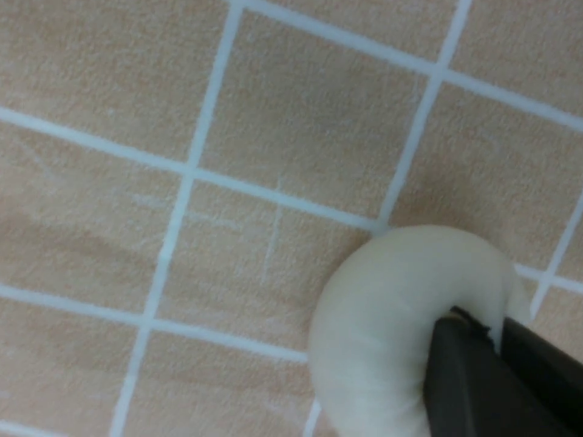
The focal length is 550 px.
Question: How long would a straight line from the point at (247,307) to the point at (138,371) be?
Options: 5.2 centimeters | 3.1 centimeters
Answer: 3.1 centimeters

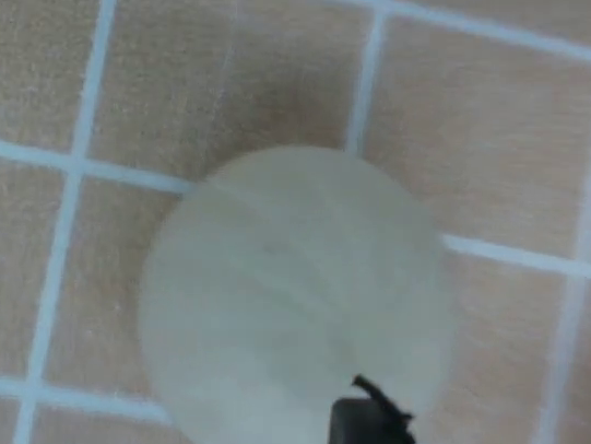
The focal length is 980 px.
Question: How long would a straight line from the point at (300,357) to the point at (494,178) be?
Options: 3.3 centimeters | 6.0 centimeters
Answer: 6.0 centimeters

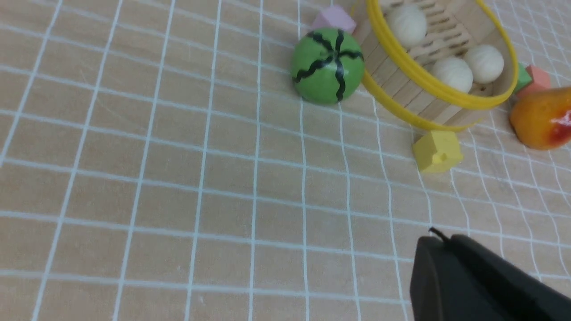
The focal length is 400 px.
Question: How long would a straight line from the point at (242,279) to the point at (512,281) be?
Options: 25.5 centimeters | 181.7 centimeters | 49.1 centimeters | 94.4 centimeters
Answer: 25.5 centimeters

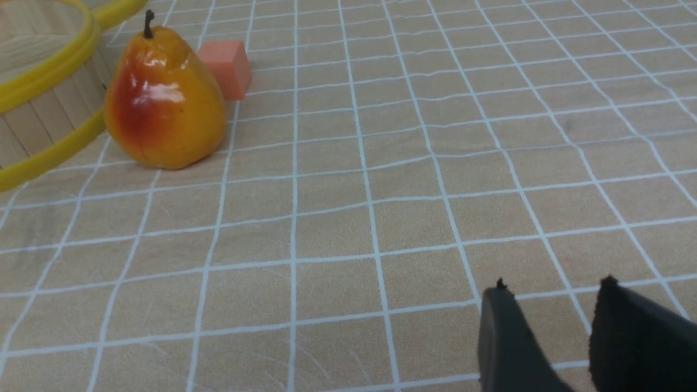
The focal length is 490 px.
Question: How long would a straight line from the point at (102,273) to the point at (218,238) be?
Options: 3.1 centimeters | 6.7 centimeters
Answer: 6.7 centimeters

